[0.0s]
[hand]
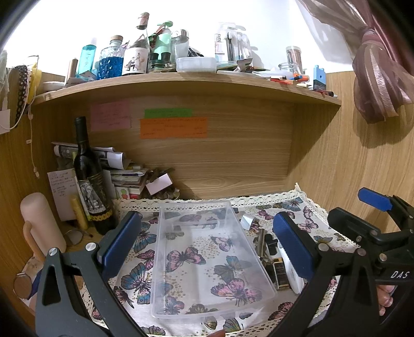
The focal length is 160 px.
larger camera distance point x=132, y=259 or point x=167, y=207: point x=167, y=207
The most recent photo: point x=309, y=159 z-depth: 44.3 centimetres
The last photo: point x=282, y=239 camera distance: 9.2 centimetres
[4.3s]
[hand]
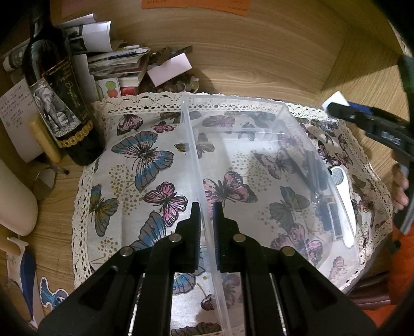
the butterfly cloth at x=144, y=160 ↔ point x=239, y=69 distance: 29.6 centimetres
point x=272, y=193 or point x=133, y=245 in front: point x=133, y=245
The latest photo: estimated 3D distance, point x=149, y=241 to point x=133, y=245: 1.9 centimetres
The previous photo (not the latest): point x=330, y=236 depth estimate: 30.5 centimetres
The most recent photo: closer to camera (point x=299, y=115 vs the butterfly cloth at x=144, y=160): the butterfly cloth at x=144, y=160
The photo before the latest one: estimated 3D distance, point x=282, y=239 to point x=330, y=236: 38.5 centimetres
